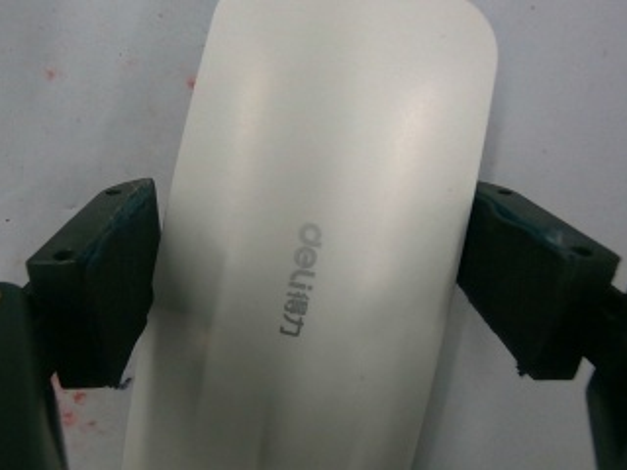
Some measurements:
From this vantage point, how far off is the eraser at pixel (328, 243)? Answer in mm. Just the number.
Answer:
92
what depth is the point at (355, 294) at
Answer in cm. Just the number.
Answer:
9.2
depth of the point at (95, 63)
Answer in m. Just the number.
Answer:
0.117
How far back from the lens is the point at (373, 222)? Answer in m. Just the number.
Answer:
0.092
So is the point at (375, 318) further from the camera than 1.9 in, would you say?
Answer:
yep
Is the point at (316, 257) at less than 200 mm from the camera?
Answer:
yep
